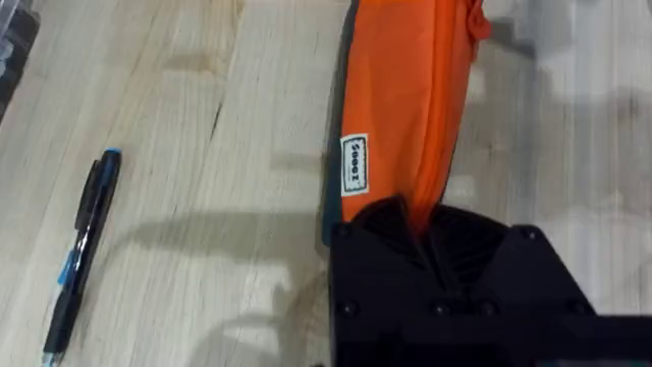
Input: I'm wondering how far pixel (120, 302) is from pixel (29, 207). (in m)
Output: 0.087
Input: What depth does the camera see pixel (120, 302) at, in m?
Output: 0.236
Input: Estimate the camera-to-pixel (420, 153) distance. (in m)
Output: 0.187
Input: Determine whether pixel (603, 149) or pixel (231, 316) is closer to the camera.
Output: pixel (231, 316)
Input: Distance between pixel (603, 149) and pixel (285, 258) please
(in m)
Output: 0.275
